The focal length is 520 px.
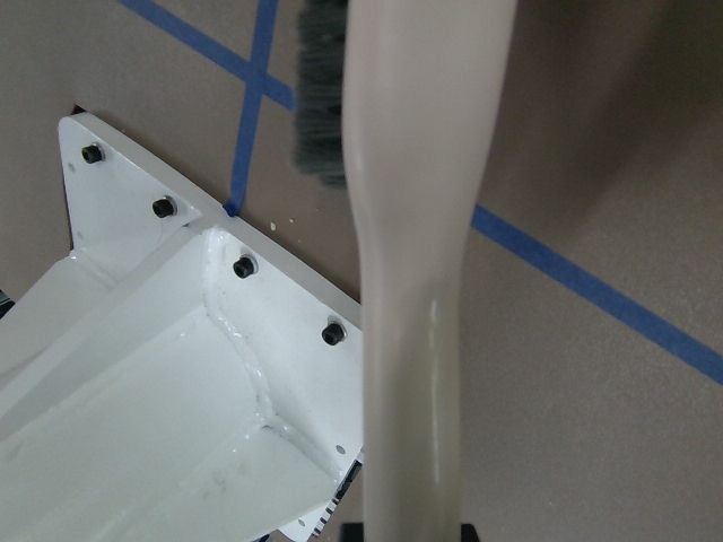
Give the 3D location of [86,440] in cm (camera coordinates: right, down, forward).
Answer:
(-13.8, 8.5, 26.0)

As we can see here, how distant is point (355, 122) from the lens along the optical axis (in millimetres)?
95

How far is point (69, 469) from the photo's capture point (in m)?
0.252

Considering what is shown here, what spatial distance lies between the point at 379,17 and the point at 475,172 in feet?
0.105

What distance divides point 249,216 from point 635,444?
210 mm

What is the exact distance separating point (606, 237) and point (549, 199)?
2.3 cm

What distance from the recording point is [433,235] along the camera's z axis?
0.307 feet

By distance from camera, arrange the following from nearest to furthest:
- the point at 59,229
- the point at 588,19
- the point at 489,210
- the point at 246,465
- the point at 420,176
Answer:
the point at 420,176, the point at 588,19, the point at 489,210, the point at 246,465, the point at 59,229

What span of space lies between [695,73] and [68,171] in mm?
345

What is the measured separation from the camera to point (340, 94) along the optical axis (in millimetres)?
111

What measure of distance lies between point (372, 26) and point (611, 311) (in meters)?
0.146

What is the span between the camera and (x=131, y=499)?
10.74 inches

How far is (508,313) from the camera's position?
0.217 m

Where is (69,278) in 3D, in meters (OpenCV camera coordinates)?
(-0.211, 0.006, 0.375)

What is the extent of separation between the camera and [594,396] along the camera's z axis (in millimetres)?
213

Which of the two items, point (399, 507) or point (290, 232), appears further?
point (290, 232)

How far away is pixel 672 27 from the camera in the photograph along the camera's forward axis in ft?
0.468

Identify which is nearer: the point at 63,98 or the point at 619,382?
the point at 619,382

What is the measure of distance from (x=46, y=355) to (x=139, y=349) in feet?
0.177

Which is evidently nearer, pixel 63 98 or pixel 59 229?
pixel 63 98

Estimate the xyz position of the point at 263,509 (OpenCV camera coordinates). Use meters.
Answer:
(-0.058, 0.140, 0.303)

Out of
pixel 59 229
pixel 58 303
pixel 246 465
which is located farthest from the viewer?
pixel 59 229

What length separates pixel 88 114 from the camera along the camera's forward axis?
0.314m
